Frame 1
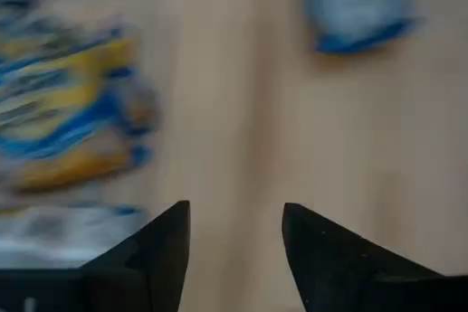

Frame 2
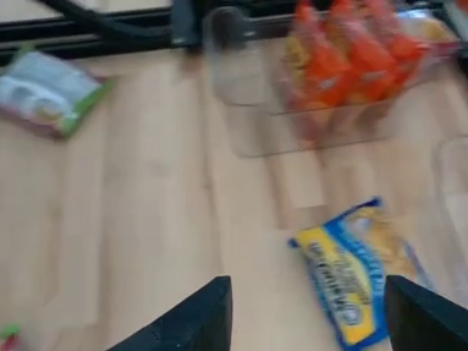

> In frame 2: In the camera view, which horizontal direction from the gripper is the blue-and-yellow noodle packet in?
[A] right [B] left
[A] right
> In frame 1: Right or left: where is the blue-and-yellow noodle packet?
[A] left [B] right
[B] right
